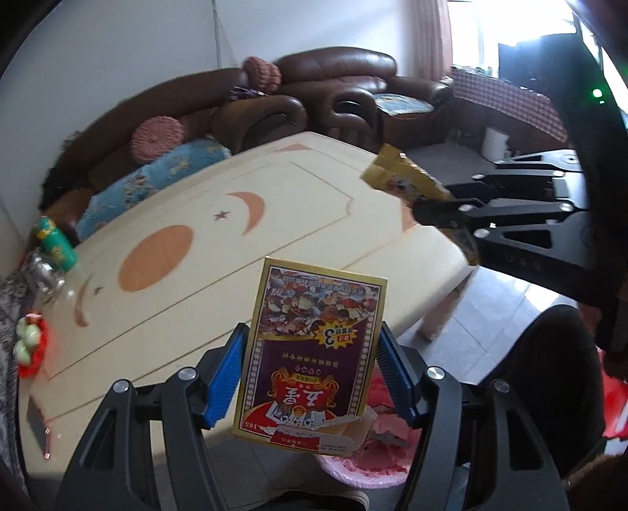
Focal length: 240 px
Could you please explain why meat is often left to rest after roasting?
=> Resting lets the juices settle back through the meat, so less is lost when it is sliced.
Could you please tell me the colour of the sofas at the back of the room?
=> Dark brown
Guess how far the point at (x=234, y=374) is from the lens. I need it in m.
=> Approximately 0.09m.
If I'm looking through this camera, how far away is the cream table at pixel (x=188, y=299) (m)?
=> Approximately 0.35m.
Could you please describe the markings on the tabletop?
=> Brown circle, crescents, a small star and thin lines
Depth to the point at (x=417, y=135), please. I need it in m.
=> Approximately 1.60m.
Tell me the distance from the camera to the point at (x=307, y=232). I need it in m.
=> Approximately 0.42m.
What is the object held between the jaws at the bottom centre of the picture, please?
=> It is a purple and gold box with a cartoon figure in red on the front.
